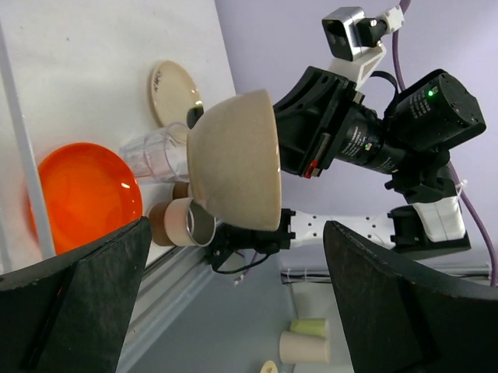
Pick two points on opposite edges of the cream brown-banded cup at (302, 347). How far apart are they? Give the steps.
Real span ≈ 13.8 cm
Edges: (279, 347), (329, 347)
Span in the image = 329 - 279 = 50 px
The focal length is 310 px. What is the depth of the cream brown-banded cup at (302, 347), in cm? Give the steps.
Depth = focal length × real span / span in the image = 310 × 13.8 / 50 = 85.6 cm
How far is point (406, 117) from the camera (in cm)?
29.2
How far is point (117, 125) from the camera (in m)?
0.43
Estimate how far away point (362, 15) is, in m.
0.27
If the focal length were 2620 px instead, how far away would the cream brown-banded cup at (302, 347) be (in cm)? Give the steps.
Depth = focal length × real span / span in the image = 2620 × 13.8 / 50 = 723.1 cm
